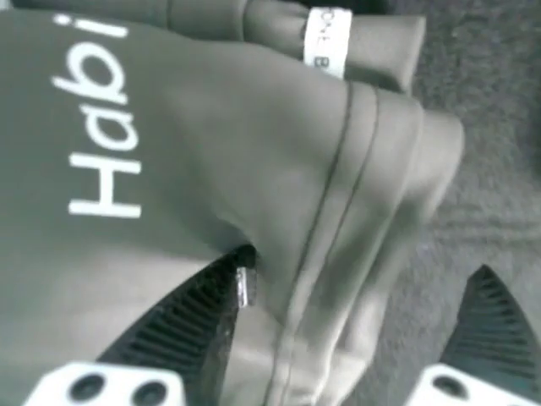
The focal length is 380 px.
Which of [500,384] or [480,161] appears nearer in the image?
[500,384]

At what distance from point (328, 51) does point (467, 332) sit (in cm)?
8.3

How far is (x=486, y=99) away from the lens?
0.126 metres

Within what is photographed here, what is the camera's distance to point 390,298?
6.14 inches

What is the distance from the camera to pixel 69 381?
0.072m

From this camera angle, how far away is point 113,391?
7.3 centimetres

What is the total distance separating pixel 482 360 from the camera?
0.268ft

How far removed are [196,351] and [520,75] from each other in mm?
126

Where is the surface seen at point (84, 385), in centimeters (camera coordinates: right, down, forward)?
(-3.5, 3.6, 7.4)

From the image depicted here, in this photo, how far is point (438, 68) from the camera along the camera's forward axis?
0.124 metres

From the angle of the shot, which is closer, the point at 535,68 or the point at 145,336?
the point at 145,336

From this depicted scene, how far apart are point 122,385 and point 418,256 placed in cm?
11.5

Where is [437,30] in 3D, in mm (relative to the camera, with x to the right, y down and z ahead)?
(53, -52, 120)

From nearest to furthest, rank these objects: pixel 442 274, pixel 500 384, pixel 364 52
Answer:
pixel 500 384, pixel 364 52, pixel 442 274

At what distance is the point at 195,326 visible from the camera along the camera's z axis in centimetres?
9.5

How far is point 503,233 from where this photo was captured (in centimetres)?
14.2
